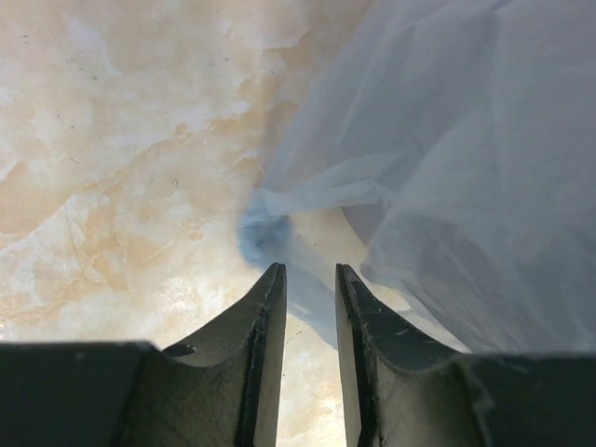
**For this image, is the camera closer to the spot at pixel (306, 80) or not, when compared with the spot at pixel (18, 179)?
Options: Yes | No**
No

**what is distance of the spot at pixel (80, 35) to the camera
Options: 0.125 m | 0.175 m**
0.175 m

**how far apart the spot at pixel (107, 229) and the spot at pixel (306, 80)
Options: 0.059 m | 0.125 m**
0.125 m

**Depth estimate for the spot at pixel (232, 184), please.
Options: 0.376 m | 0.212 m**
0.212 m

